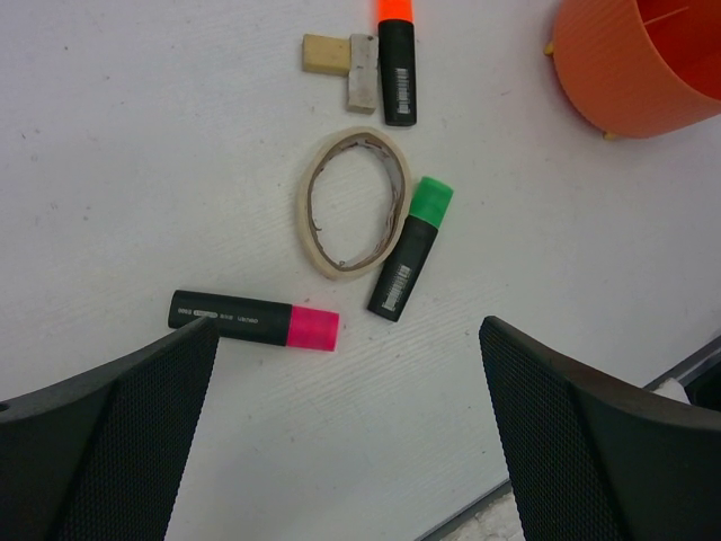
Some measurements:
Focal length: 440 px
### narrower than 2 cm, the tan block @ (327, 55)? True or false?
false

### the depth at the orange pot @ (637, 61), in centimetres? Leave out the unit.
29

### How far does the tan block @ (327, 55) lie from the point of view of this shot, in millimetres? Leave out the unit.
301

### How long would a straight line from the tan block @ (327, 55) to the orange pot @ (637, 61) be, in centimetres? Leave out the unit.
21

